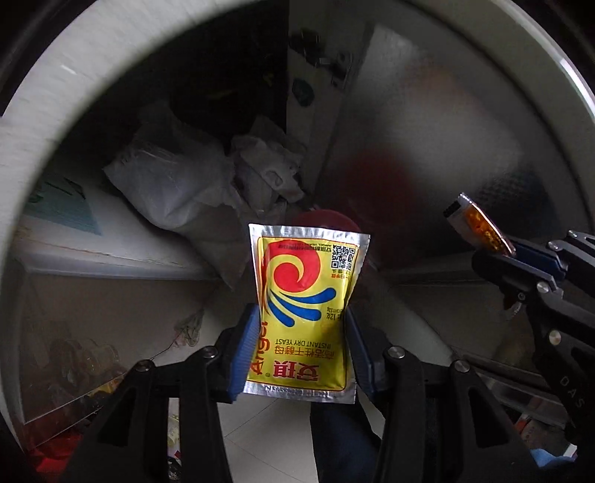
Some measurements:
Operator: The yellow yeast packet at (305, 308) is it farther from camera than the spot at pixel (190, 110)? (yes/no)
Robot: no
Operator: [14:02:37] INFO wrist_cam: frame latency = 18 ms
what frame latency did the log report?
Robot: 18 ms
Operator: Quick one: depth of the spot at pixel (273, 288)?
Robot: 11.3 centimetres
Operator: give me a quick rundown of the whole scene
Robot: Black gripper fingers hold a shiny packet with a red and blue swirl logo in the middle of the view. Behind it are white plastic bags and a pale tiled floor, in a dim, cluttered space. A second gripper with a small orange item shows at the right, and a curved pale rim frames the view.
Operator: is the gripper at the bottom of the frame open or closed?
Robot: Closed on a packet
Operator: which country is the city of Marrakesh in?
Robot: Marrakesh is in Morocco.
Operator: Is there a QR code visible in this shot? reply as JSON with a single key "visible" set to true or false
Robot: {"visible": true}
